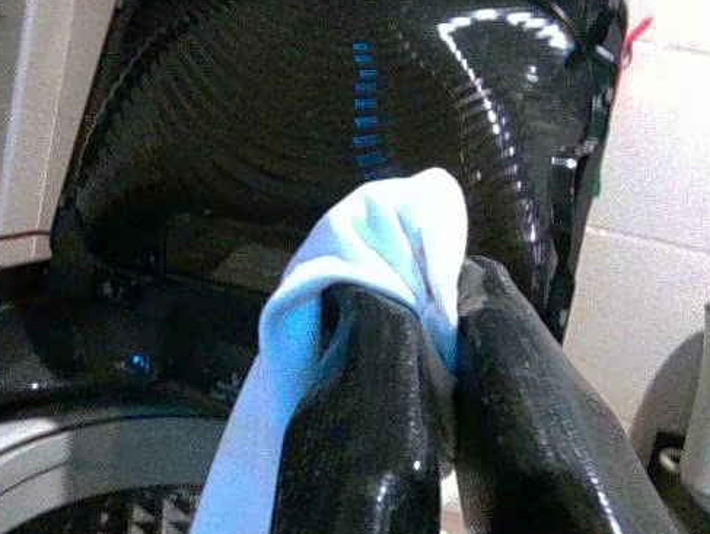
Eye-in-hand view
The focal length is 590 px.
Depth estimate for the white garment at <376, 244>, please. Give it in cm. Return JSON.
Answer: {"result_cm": 8.1}
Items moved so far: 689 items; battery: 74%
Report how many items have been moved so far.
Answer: 689 items
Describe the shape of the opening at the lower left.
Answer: It is round, with a curved rim.
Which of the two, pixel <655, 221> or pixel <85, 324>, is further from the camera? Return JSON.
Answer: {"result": "pixel <655, 221>"}
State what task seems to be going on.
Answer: The gripper seems to be moving a piece of laundry into or out of a washing machine.
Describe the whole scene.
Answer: Two black gripper fingers hold a piece of pale blue-white cloth in front of a raised, glossy black lid. Below the lid, at the lower left, is the round opening of what looks like a top-loading washing machine. Light-coloured tiled walls are visible on both sides.
